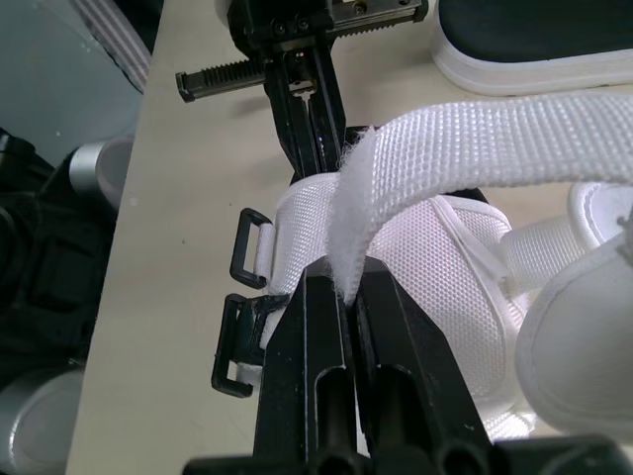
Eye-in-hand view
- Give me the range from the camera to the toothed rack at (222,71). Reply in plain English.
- 18.6 cm from the camera.
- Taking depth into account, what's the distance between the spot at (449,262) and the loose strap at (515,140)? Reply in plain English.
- It's about 5.9 cm.
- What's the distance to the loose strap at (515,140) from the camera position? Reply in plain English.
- It's about 6.5 cm away.
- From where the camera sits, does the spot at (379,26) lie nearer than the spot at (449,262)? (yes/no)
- no
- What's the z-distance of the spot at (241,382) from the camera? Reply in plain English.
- Depth: 14.1 cm.
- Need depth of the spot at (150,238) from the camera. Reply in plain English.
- The depth is 21.9 cm.
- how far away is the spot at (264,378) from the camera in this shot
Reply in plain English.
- Around 6.3 cm.
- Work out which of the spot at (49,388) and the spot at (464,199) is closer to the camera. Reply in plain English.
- It looks like the spot at (464,199) is nearer.
